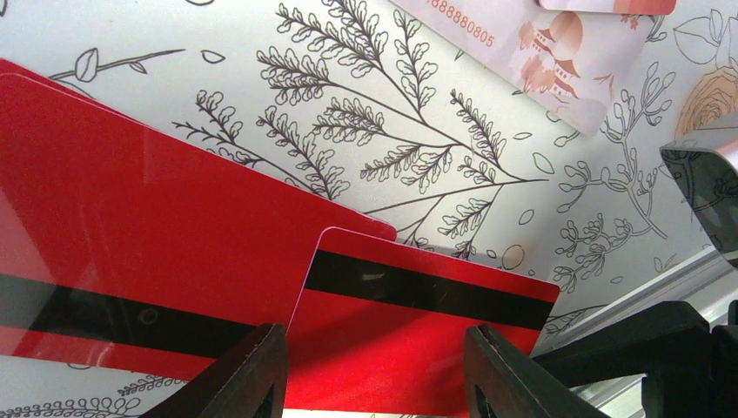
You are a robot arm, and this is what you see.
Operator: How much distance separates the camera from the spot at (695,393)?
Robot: around 118 mm
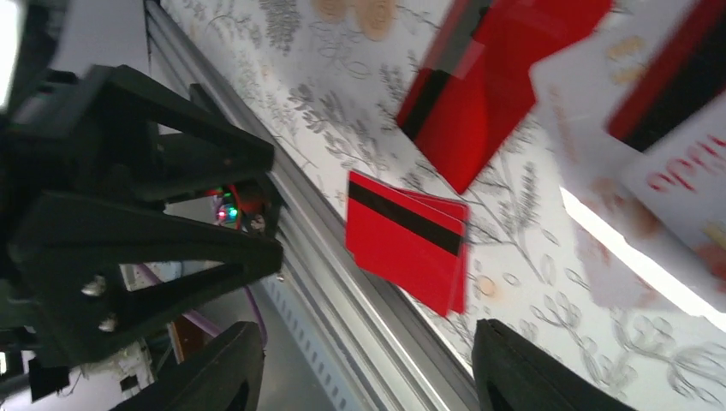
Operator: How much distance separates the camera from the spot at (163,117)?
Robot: around 169 mm
